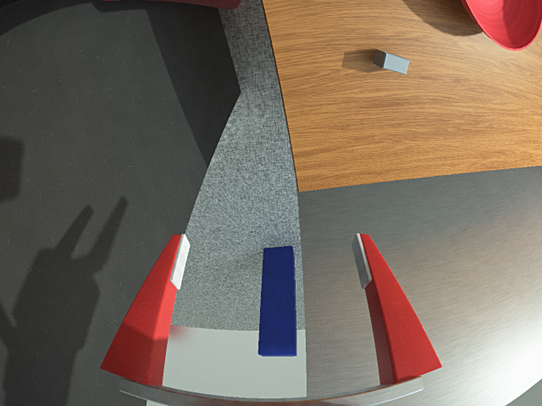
How distant is the block at <390, 62> from the gripper fingertips? Answer in m.
Answer:
Approximately 0.238 metres
What's the camera depth reading for pixel <178, 211>? Answer in m.
Answer:
Approximately 0.369 metres
What is the fingertip distance to pixel <113, 25>? Answer in m.
Answer:
Approximately 0.352 metres
quick check: pixel <433, 48> left or right of the tool tip
Answer:
Right
